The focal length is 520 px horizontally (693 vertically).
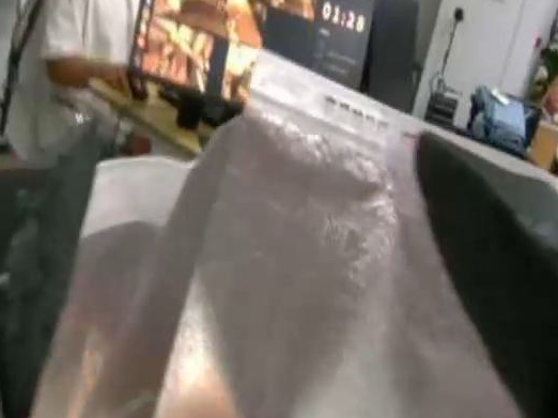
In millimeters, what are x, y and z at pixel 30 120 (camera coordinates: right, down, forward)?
(-936, -249, 1848)

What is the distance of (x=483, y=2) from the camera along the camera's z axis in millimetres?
4891

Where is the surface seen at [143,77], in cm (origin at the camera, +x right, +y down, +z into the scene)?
(-35.4, -25.8, 131.5)

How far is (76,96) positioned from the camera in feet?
5.74

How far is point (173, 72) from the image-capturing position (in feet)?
4.37

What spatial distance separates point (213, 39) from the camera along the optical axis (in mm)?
1359

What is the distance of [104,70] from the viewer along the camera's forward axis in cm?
167.5

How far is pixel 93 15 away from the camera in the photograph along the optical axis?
1.79m

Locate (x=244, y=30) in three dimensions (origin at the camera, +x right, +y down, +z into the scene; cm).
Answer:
(-9.6, -36.3, 138.7)

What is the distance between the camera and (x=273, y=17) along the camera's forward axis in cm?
141.4

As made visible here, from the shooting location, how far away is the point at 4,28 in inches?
107.69

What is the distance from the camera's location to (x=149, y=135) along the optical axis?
4.837 ft
